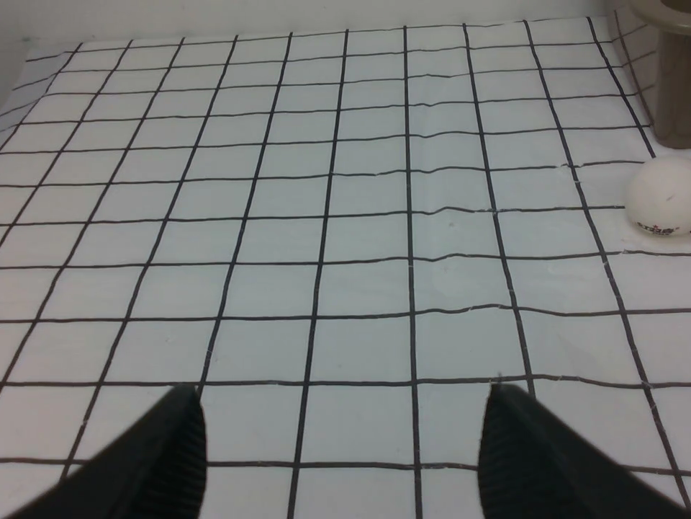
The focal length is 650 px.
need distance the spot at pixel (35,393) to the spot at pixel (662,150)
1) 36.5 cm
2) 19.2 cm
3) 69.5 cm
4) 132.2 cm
1
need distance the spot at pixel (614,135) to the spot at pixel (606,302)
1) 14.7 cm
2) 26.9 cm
1
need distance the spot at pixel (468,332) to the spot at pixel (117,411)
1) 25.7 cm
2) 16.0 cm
2
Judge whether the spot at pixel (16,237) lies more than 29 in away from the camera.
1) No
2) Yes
1
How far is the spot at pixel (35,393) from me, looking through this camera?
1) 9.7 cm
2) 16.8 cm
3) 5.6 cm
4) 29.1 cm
4
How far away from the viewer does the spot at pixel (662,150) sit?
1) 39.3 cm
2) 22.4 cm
1
